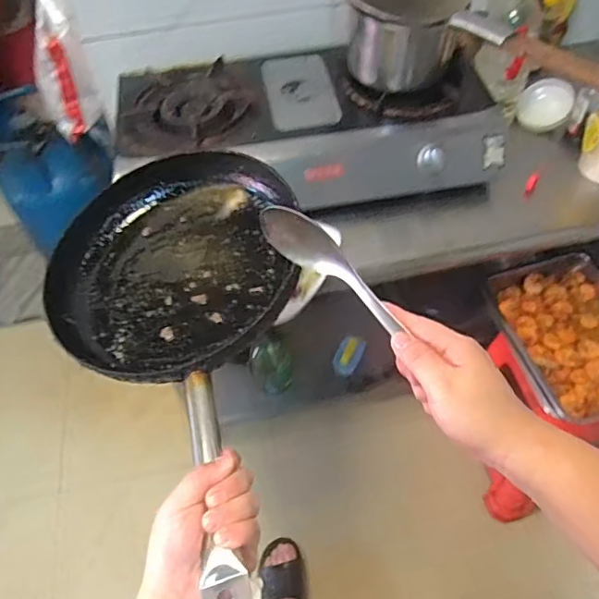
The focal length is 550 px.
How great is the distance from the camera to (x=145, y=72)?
1.11 metres

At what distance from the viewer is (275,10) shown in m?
1.13

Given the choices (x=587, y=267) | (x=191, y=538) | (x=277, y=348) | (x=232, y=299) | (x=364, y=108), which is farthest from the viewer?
(x=277, y=348)

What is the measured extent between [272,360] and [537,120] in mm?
810

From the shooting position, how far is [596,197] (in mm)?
1091

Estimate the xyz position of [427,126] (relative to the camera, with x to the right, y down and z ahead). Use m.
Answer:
(0.240, -0.325, 1.025)

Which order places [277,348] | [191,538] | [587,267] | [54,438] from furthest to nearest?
[54,438] → [277,348] → [587,267] → [191,538]

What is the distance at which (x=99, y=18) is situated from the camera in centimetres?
110.5

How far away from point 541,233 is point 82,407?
130.2 cm

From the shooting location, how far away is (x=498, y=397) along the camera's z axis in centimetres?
38.9

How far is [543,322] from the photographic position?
109.1 cm

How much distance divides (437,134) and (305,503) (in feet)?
3.28

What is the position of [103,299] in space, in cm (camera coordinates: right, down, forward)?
(-24.8, 0.1, 69.0)

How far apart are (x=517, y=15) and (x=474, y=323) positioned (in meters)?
0.76

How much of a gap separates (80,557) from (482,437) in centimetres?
141.3

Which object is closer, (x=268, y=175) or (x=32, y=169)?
(x=268, y=175)

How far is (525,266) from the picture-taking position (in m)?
1.13

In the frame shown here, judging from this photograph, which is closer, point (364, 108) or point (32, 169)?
point (364, 108)

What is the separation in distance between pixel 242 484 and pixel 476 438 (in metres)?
0.19

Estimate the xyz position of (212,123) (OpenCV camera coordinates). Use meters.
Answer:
(-0.166, -0.334, 1.036)

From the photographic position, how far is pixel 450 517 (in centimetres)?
139.1

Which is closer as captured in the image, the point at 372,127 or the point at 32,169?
the point at 372,127

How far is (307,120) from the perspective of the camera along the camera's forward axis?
3.287ft
